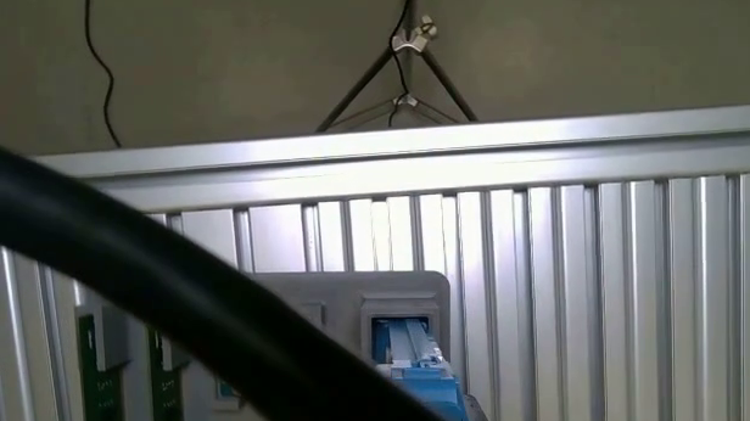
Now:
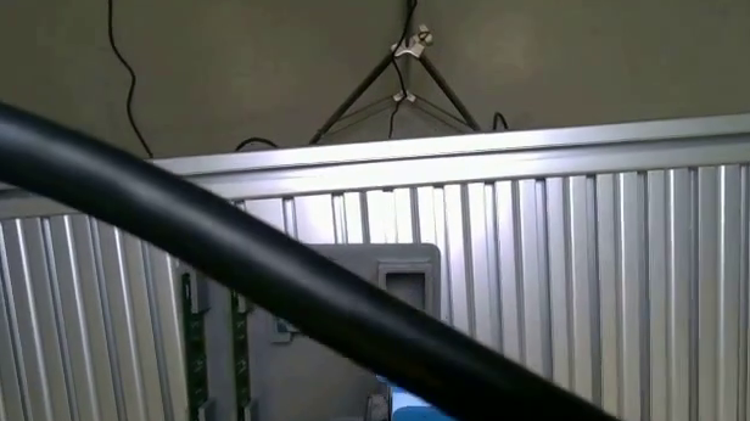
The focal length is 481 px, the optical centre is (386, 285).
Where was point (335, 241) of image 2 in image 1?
[306, 268]
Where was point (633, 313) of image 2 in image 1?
[718, 370]
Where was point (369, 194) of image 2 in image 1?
[353, 204]
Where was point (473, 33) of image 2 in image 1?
[479, 34]
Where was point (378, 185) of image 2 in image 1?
[362, 192]
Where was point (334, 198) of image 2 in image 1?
[305, 210]
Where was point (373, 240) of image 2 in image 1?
[358, 266]
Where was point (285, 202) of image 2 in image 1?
[238, 214]
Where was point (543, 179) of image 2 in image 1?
[594, 184]
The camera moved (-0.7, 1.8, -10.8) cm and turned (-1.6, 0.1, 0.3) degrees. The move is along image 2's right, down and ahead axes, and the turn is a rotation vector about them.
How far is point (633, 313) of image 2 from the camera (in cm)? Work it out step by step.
In image 1: (718, 370)
Lens distortion: small
With the camera's turn undone = (718, 370) rotated by (1.6, -0.1, -0.3) degrees = (716, 354)
Parallax in x = 716 - 633 = 83 px
Pixels from centre = 716 - 386 = 330 px
Depth = (focal length · move right - pixels from centre · move ahead) / parallax = (481 · (-0.7) - 330 · (-10.8)) / 83 = (-336.7 - (-3564)) / 83 = 3227.3 / 83 = 38.9 cm
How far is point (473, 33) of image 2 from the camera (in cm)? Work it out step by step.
In image 1: (479, 34)
Lens distortion: small
With the camera's turn undone = (479, 34) rotated by (1.6, -0.1, -0.3) degrees = (478, 16)
Parallax in y = 16 - 33 = -17 px
Pixels from centre = 16 - 285 = -269 px
Depth = (focal length · move down - pixels from centre · move ahead) / parallax = (481 · 1.8 - (-269) · (-10.8)) / (-17) = (865.8 - 2905.2) / (-17) = -2039.4 / (-17) = 120.0 cm
